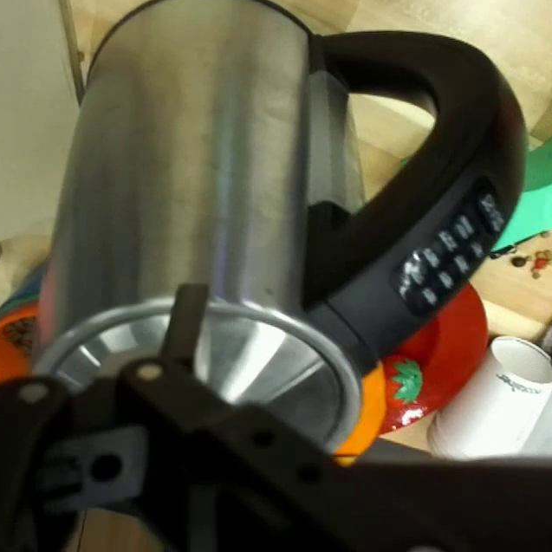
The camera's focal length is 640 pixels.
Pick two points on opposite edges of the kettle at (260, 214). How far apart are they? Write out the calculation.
Actual size ~ 16.5 cm
Opposite edges: (67, 169), (478, 265)
Size in the image = sqrt((478 - 67)**2 + (265 - 169)**2) = 422 px
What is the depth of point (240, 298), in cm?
19.4
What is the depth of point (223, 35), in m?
0.286
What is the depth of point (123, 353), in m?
0.203
